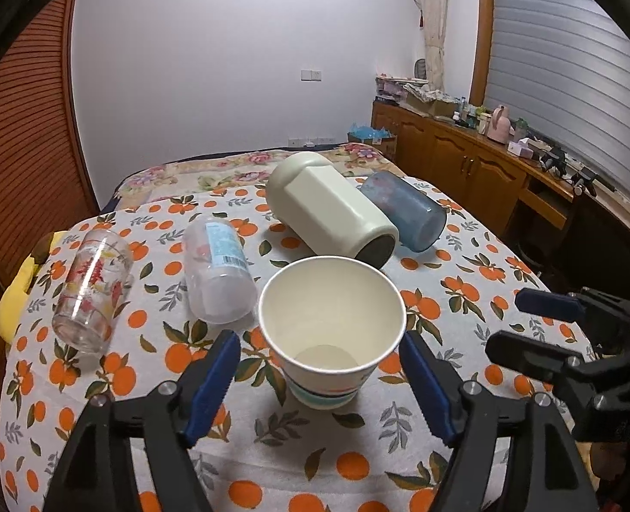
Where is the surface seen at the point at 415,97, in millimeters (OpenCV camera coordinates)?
(704, -1137, 1540)

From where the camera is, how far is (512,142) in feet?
3.471

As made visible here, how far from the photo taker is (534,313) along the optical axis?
0.141 m

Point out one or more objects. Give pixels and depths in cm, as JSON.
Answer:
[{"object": "cup", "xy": [330, 328], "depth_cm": 16.4}, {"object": "table", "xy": [323, 466], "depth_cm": 12.5}]

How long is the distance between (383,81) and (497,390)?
2370 mm

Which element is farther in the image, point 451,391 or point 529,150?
point 529,150

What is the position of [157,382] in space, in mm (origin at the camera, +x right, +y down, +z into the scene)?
(-119, 93, 156)

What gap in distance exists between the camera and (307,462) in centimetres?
12.7

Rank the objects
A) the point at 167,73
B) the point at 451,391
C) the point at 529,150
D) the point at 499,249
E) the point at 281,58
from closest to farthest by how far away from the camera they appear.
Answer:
1. the point at 451,391
2. the point at 499,249
3. the point at 529,150
4. the point at 167,73
5. the point at 281,58

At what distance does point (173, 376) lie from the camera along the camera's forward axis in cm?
16.3

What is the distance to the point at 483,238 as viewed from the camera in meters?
0.338

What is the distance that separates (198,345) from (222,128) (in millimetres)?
2060

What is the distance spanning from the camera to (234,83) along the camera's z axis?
162.0 cm

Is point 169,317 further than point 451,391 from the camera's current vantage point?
Yes

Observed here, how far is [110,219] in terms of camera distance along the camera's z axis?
321 millimetres

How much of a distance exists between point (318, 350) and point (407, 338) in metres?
0.077

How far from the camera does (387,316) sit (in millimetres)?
135

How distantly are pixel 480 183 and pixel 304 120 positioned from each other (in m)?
1.468
